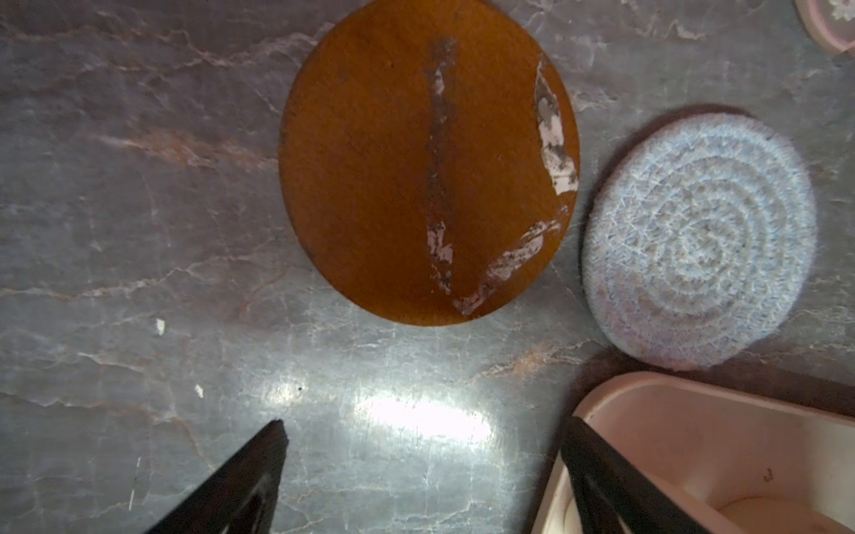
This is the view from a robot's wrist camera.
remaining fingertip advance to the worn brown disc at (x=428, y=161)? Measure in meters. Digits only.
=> 0.051
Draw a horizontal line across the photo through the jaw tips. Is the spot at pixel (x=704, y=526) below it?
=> yes
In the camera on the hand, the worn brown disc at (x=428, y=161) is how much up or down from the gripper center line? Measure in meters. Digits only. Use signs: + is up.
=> 0.070
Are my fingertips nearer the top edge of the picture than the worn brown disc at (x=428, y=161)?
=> no
